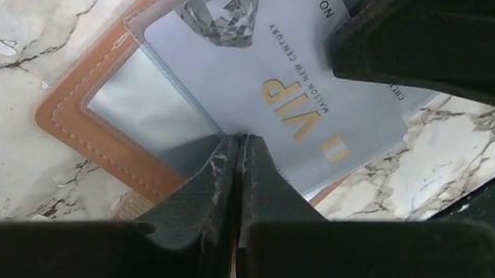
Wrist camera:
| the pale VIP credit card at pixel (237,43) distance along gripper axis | 0.6 in |
